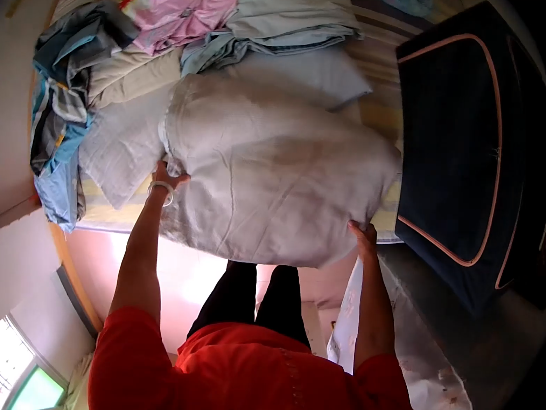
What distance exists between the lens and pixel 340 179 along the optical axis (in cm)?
49.8

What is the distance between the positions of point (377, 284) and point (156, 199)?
513 millimetres

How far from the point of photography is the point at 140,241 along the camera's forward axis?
0.311m

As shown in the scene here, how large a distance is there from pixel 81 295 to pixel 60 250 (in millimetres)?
441

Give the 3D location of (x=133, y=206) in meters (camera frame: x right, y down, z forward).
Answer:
(-0.439, 0.006, 0.578)

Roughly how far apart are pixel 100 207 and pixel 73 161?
20.0 cm

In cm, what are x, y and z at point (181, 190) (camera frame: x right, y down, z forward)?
(-23.6, -3.8, 52.2)

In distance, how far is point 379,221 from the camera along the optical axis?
2.000 feet

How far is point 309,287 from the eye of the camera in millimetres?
1240

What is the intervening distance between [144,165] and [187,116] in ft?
0.770

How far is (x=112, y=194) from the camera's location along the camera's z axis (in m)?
0.494

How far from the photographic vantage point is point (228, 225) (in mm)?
549

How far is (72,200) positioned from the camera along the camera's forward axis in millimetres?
479

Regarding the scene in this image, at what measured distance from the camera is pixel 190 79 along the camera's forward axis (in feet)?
1.175

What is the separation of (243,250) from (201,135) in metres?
0.330

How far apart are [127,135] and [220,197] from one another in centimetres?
31.0

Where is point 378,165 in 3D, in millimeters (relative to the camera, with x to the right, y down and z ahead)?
(270, -97, 491)

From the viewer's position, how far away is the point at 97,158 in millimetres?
469
